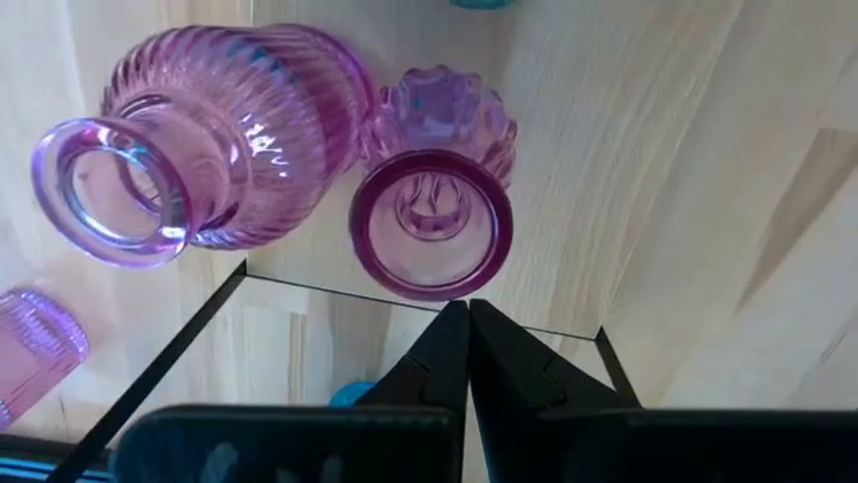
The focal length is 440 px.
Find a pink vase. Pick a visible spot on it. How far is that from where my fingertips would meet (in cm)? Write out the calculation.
Where the fingertips would meet: at (472, 321), depth ≈ 11.0 cm
Pink vase: at (209, 156), depth ≈ 9.5 cm
Forward = object depth − fingertip depth = 9.5 − 11.0 = -1.5 cm
Right of the fingertips ≈ -5.9 cm
Down from the fingertips ≈ -3.9 cm
Distance = √(forward² + right² + down²) = √((-1.5)² + (-5.9)² + (-3.9)²) = 7.2 cm
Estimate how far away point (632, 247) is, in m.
0.218
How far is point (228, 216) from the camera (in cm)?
10.5
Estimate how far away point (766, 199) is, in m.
0.249
